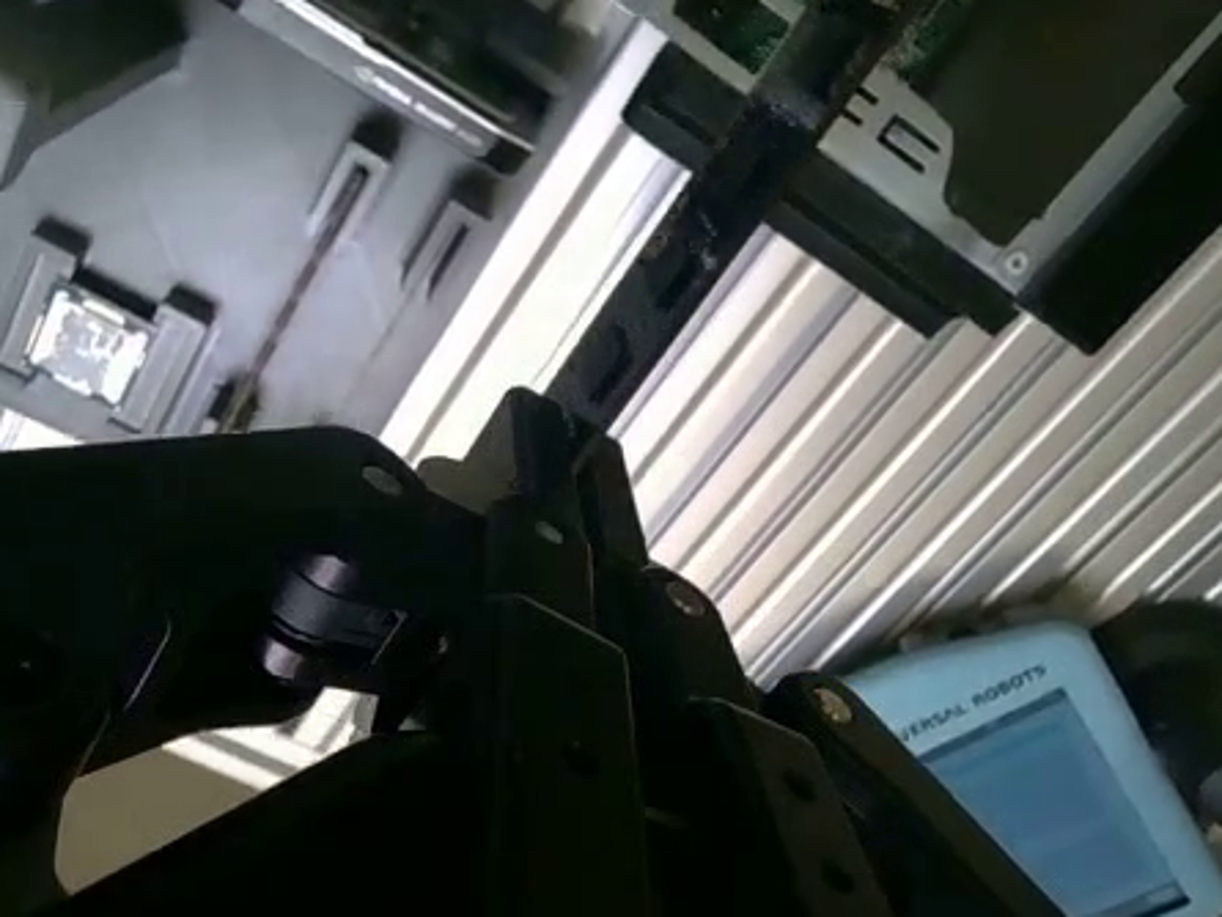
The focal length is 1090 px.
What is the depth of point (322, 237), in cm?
36.4
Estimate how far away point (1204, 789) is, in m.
0.42
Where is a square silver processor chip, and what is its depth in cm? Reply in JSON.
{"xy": [89, 347], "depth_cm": 37.3}
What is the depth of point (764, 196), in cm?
13.0
